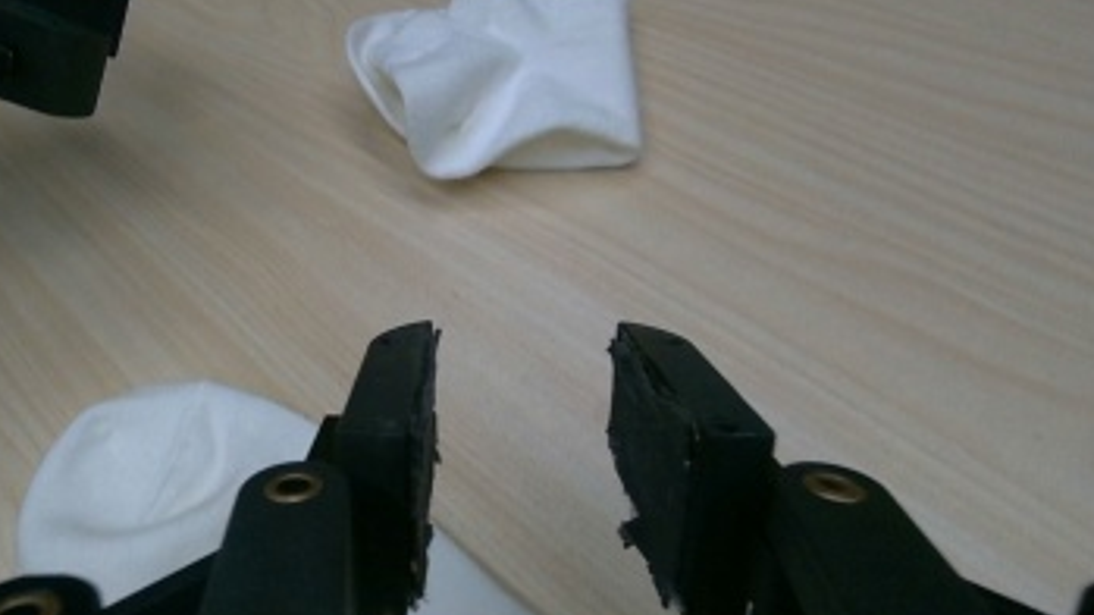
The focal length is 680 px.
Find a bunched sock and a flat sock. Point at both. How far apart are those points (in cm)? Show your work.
Bunched sock: pixel (509, 67), depth ~ 21.5 cm
Flat sock: pixel (164, 462), depth ~ 16.8 cm
Offset in the image plane ~ 14.6 cm
Depth offset = 21.5 - 16.8 = 4.7 cm
Total distance = sqrt(offset in the image plane**2 + depth offset**2) = sqrt(14.6**2 + 4.7**2) = 15.3 cm
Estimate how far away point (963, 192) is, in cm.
19.4
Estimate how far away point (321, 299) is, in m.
0.197
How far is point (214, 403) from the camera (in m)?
0.178
